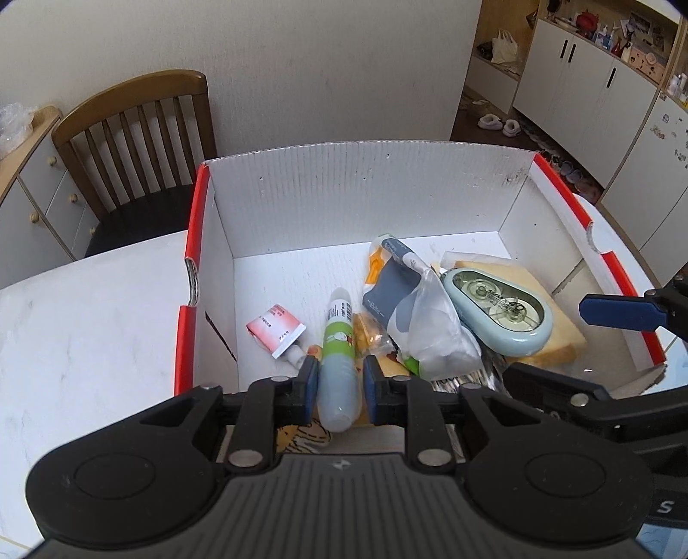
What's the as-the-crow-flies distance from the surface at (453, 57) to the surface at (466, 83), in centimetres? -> 198.6
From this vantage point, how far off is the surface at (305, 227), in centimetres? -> 27.9
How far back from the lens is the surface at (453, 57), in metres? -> 0.839
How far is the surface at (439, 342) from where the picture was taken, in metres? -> 0.170
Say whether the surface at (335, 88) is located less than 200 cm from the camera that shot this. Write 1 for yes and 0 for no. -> 1
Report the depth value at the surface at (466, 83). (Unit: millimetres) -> 2330
